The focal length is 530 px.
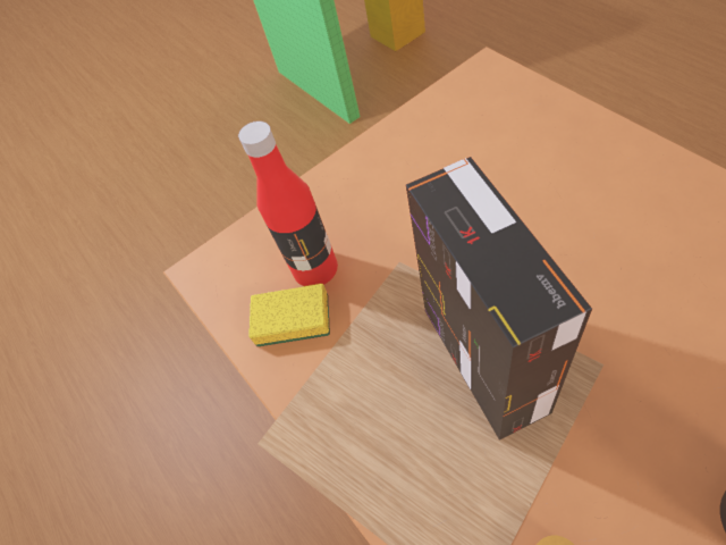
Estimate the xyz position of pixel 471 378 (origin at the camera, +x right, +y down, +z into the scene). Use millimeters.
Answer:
(110, 108, 533)

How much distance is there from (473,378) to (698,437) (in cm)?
22.5

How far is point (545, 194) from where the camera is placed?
0.693 metres

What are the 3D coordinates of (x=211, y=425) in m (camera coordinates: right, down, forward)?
(-0.365, 0.370, 1.301)

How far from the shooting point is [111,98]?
2123 millimetres

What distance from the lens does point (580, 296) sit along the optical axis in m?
0.359

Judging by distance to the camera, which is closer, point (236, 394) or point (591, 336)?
point (591, 336)

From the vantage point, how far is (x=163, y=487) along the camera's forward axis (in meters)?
1.238

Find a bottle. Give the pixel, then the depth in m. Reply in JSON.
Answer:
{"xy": [288, 210], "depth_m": 0.557}

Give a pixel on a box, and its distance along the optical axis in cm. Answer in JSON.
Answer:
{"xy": [494, 295], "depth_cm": 37.2}

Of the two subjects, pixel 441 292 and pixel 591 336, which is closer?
pixel 441 292

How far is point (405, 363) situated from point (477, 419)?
0.100m

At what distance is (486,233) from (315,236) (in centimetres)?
25.2

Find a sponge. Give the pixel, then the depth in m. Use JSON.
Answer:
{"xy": [289, 316], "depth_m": 0.627}

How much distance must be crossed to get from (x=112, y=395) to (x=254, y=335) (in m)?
0.960

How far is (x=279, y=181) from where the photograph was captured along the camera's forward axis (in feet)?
1.764

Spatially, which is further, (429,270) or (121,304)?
(121,304)

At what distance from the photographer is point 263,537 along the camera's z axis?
113.9 cm

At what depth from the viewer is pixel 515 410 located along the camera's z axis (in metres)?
0.470

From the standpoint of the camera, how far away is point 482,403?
53.2cm
